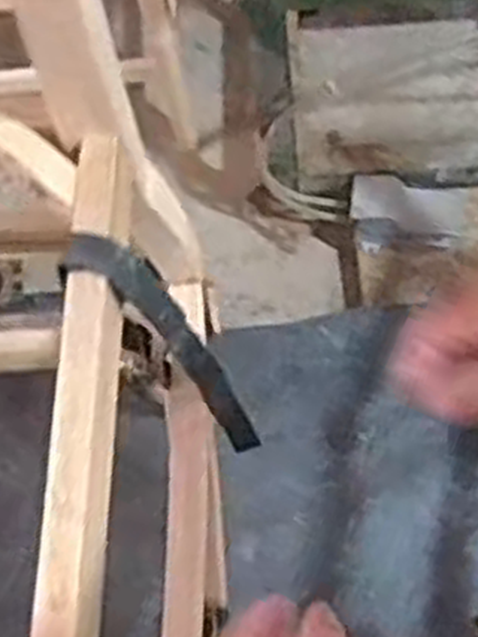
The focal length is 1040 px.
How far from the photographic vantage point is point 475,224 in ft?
5.085

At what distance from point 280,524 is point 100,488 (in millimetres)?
833

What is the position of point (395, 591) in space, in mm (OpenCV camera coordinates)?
(210, 367, 1394)

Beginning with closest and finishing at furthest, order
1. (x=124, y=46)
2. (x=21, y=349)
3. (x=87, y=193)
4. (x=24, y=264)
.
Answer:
(x=87, y=193) → (x=24, y=264) → (x=21, y=349) → (x=124, y=46)

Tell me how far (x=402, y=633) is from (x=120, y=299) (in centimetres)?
87.1

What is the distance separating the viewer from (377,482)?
1446mm

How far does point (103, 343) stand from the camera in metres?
0.658

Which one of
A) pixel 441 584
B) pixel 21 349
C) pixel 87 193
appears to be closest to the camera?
pixel 87 193

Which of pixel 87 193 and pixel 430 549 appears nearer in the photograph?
pixel 87 193

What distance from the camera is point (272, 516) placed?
142.7 centimetres

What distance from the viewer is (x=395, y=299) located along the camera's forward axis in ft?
4.973

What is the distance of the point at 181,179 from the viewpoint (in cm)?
164.2

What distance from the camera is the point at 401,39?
5.828ft

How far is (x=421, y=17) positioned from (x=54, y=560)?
144.1 centimetres

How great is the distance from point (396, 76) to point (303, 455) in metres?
0.674

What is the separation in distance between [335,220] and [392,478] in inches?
15.05

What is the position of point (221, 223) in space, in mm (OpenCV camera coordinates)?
(-27, -150, 1639)

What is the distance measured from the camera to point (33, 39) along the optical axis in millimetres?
646

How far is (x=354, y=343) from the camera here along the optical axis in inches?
57.90

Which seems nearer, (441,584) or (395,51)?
(441,584)

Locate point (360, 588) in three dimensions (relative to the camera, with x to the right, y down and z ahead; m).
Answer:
(0.164, 0.363, 1.394)

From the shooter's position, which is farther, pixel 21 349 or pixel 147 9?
pixel 147 9

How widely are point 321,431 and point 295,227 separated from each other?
320 mm
